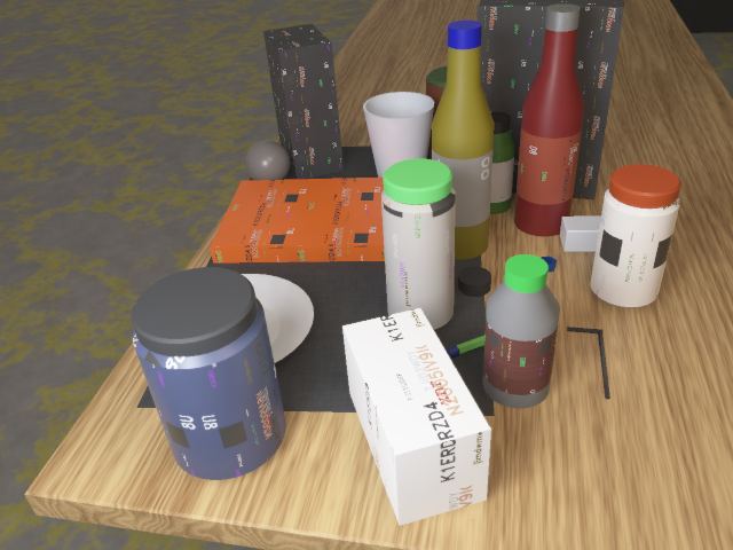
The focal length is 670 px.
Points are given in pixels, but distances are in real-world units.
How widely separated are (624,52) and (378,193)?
678mm

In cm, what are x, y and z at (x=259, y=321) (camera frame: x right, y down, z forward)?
(-7.2, 3.1, 45.0)

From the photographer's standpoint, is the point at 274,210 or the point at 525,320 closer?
the point at 525,320

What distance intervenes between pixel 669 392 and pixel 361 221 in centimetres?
35.5

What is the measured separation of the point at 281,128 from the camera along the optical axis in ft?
2.93

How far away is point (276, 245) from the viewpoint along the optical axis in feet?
2.32

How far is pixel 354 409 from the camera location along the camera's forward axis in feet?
1.77

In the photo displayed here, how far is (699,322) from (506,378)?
0.21 m

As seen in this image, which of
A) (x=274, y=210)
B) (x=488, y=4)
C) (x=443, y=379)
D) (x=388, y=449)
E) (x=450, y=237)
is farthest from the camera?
(x=274, y=210)

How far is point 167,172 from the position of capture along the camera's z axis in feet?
7.53

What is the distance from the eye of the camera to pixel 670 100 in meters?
1.01

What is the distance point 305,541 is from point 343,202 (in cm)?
41.5

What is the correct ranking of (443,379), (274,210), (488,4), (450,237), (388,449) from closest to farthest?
(388,449)
(443,379)
(450,237)
(488,4)
(274,210)

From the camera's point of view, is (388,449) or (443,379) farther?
(443,379)

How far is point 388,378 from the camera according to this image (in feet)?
1.51

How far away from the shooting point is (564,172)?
68.4 centimetres

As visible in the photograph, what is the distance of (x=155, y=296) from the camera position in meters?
0.45

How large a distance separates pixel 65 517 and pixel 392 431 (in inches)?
10.60

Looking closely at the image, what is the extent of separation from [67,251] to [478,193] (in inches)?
62.62

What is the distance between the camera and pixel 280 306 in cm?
64.2

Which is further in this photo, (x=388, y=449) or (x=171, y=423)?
(x=171, y=423)

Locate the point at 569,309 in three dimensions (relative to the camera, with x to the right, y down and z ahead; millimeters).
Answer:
(190, 33, 624)

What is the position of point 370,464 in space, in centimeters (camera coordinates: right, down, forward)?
(0.3, 14.0, 49.4)
